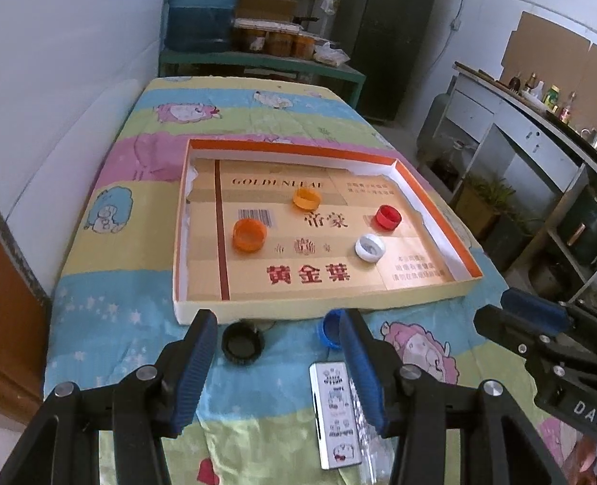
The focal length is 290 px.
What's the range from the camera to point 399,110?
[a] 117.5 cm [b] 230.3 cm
[b]

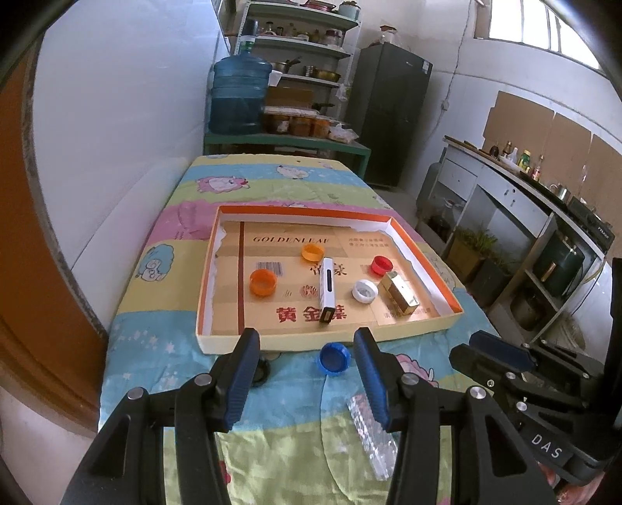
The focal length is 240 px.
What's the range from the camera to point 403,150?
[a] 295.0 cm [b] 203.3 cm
[b]

